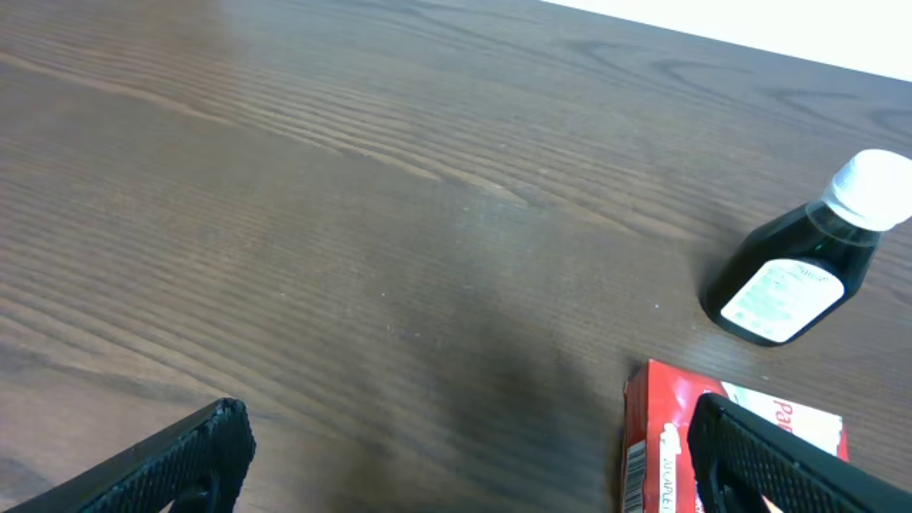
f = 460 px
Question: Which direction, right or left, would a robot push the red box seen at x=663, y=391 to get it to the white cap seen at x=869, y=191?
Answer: right

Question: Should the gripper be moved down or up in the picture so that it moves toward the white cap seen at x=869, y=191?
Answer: up

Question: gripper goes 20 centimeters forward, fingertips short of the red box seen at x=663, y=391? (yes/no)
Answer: No.

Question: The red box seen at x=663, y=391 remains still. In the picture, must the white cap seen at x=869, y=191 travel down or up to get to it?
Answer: down

